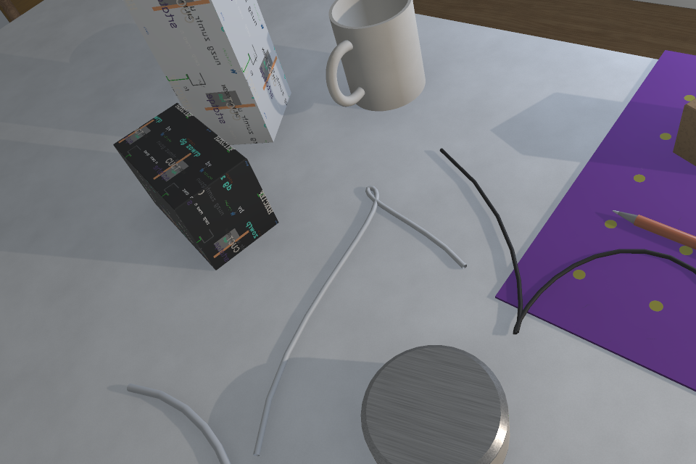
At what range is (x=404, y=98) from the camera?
0.57 metres

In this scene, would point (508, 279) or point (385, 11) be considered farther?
point (385, 11)

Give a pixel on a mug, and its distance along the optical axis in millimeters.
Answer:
(375,54), 524 millimeters

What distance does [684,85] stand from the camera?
498mm

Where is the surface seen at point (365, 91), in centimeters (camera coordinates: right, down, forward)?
(1.7, -13.4, 56.1)

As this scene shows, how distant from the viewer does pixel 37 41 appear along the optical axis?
863 mm

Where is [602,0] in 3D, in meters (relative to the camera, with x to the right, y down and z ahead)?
(0.931, -0.846, 2.143)

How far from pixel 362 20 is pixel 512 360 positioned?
0.36 meters

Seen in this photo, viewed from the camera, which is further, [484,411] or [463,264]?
[463,264]

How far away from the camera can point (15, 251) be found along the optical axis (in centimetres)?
56.8

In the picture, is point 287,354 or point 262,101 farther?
point 262,101

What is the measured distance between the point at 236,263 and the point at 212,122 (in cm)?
16.2

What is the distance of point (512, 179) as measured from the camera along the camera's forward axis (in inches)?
18.82

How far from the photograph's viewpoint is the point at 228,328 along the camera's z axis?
0.45 metres

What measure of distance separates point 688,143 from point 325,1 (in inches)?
18.51

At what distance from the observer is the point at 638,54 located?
1910mm

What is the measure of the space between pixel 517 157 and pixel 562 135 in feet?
0.14

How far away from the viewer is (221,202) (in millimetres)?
457
